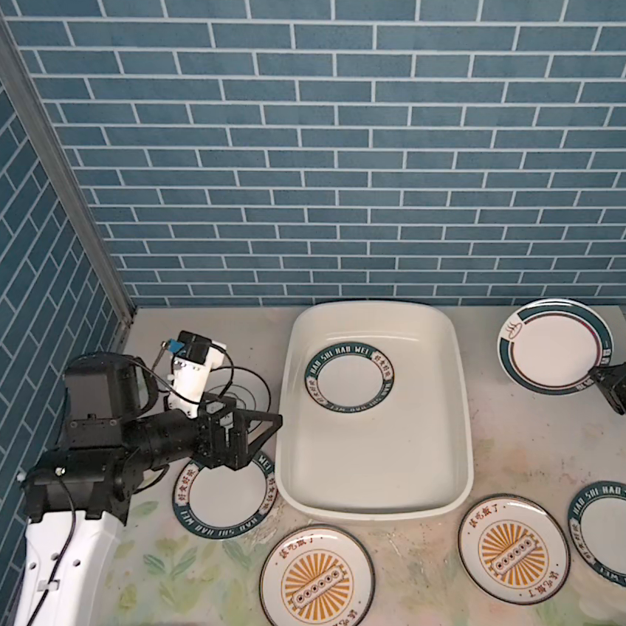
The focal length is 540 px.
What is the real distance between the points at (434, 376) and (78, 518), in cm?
77.1
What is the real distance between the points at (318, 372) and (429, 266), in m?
0.339
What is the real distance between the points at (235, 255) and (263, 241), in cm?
7.5
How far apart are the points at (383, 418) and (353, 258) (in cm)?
36.2
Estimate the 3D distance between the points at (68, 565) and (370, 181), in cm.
81.2
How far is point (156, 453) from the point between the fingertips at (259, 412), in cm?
15.2
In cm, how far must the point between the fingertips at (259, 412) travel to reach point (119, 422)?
20.0
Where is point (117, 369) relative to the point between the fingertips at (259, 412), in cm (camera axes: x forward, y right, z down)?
-16.2, -10.8, -5.8
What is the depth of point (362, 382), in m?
1.104
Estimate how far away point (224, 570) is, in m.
0.872
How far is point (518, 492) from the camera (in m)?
0.964
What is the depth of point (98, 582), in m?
0.453
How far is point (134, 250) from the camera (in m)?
1.149
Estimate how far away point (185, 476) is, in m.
0.952
